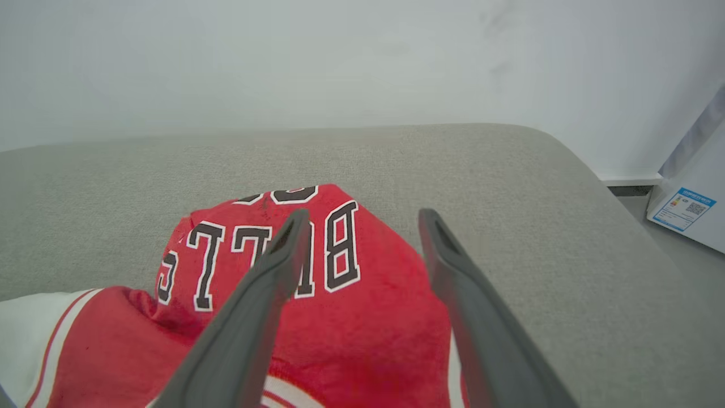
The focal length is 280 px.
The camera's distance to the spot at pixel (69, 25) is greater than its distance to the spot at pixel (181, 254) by 31 cm.
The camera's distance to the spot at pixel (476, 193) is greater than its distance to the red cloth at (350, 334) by 14 cm.
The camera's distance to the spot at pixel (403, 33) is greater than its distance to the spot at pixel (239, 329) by 46 cm.
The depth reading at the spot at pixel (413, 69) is 56 cm.
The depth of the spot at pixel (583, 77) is 57 cm.
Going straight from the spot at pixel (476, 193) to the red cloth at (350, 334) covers 21 cm.
